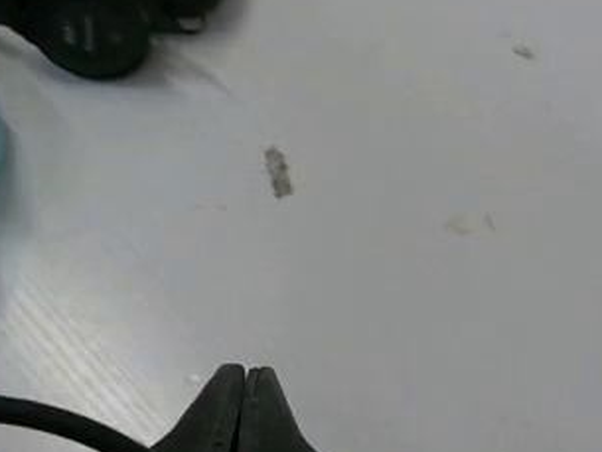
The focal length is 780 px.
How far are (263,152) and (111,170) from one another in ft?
0.268

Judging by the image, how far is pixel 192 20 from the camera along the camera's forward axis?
0.464 m

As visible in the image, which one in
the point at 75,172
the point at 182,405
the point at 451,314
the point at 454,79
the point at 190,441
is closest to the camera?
the point at 190,441

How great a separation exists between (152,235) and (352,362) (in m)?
0.120

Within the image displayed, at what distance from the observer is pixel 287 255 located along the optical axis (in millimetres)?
395

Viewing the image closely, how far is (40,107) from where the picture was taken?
43.0 centimetres

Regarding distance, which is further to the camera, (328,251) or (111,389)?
(328,251)

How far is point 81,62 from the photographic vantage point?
426 mm

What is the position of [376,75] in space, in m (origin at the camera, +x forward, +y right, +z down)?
(0.452, 0.042, -0.085)

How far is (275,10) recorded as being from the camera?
1.545ft

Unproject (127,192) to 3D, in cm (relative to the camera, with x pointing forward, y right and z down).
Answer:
(40.8, -9.2, -1.7)

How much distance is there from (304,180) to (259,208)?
3.0 centimetres

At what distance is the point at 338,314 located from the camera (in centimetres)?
38.1

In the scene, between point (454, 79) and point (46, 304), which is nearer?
point (46, 304)

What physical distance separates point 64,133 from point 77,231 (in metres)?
0.062

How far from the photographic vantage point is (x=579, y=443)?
357 mm

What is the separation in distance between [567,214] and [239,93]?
19.0cm

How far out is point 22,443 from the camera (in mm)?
343

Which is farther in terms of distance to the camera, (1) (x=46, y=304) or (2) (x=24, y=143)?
(2) (x=24, y=143)

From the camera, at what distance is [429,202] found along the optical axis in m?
0.414

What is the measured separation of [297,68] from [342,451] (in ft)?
0.720

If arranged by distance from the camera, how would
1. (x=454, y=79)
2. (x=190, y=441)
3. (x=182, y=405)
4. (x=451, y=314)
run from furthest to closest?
(x=454, y=79)
(x=451, y=314)
(x=182, y=405)
(x=190, y=441)

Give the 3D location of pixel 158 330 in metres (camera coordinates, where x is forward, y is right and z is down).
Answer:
(0.373, -0.069, 0.051)
